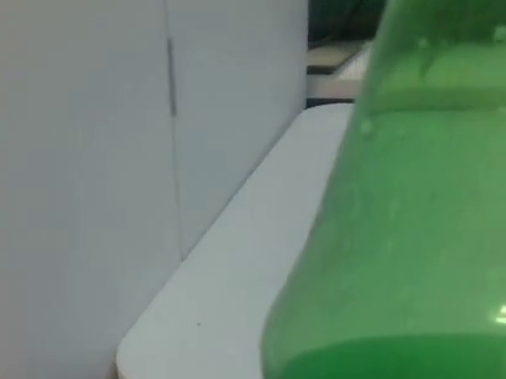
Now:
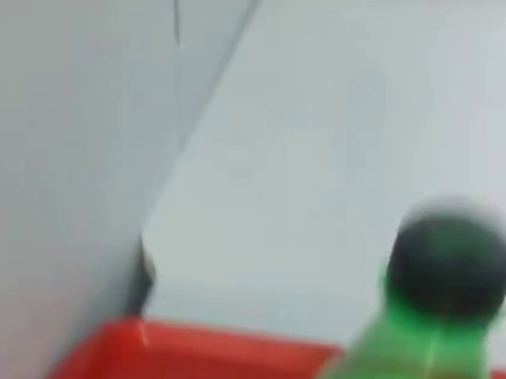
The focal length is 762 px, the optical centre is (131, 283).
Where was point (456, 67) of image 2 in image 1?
out of view
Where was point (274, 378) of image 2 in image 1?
out of view
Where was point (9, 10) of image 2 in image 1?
out of view
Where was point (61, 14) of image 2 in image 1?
out of view
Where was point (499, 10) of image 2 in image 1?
out of view
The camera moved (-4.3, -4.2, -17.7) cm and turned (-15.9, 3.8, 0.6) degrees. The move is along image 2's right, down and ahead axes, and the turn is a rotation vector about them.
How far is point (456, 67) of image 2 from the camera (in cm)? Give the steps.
Same point in image 1: out of view, so can't triangulate
Depth by eye ≈ 71.1 cm
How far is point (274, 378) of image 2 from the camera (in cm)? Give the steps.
Same point in image 1: out of view, so can't triangulate
Depth by eye ≈ 46.1 cm
